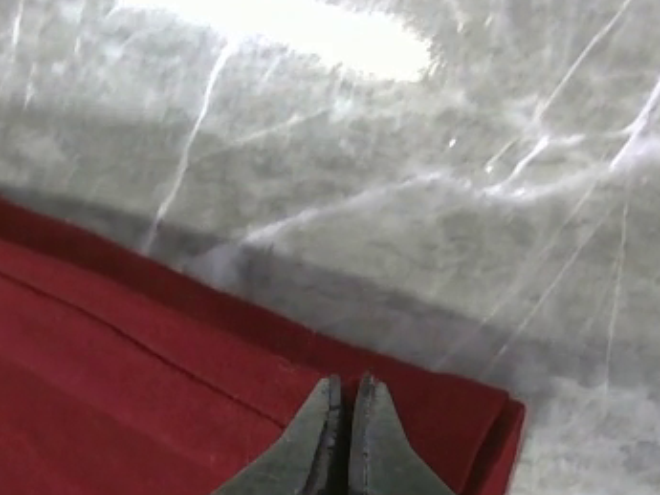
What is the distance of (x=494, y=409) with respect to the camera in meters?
0.22

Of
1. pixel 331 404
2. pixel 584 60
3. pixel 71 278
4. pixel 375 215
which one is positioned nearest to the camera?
pixel 331 404

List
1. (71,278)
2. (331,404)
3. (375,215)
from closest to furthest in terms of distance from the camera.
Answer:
(331,404) → (375,215) → (71,278)

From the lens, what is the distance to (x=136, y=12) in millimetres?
252

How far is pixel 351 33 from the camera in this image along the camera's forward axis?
228 millimetres

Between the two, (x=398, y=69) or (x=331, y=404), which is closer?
(x=331, y=404)

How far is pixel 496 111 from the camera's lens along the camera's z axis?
217mm

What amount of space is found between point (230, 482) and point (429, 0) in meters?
0.17

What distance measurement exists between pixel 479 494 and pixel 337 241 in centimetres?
8.9

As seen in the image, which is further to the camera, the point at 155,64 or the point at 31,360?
the point at 31,360

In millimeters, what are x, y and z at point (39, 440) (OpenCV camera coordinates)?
(-113, 76, 295)

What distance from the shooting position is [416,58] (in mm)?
223

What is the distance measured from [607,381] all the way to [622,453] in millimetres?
24

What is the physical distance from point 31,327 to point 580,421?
7.48 inches

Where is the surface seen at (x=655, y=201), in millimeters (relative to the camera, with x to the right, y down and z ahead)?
(91, -13, 206)

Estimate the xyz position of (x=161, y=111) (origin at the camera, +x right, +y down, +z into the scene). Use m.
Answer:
(-0.055, -0.044, 0.255)

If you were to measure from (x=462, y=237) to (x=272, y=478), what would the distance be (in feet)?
0.48

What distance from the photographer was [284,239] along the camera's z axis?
247mm

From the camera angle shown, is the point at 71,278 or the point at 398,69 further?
the point at 71,278

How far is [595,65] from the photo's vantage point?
206mm

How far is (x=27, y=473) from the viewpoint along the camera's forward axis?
301 mm

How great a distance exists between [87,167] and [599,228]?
0.17 metres

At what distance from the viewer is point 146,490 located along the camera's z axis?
281mm
